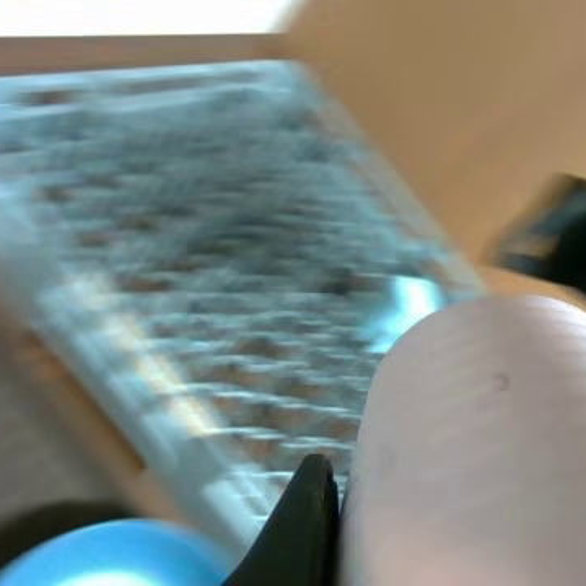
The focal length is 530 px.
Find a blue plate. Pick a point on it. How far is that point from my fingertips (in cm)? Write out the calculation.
Where the fingertips would meet: at (342, 480), depth ≈ 9.5 cm
Blue plate: at (132, 552), depth ≈ 36.4 cm
Ahead = object depth − fingertip depth = 36.4 − 9.5 = 26.9 cm
Right of the fingertips ≈ -14.8 cm
Down from the fingertips ≈ 14.6 cm
Total distance = √(ahead² + right² + down²) = √(26.9² + (-14.8)² + 14.6²) = 34.0 cm
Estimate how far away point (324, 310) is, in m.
0.654
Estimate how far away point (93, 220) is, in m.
0.503
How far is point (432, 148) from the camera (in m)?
0.943
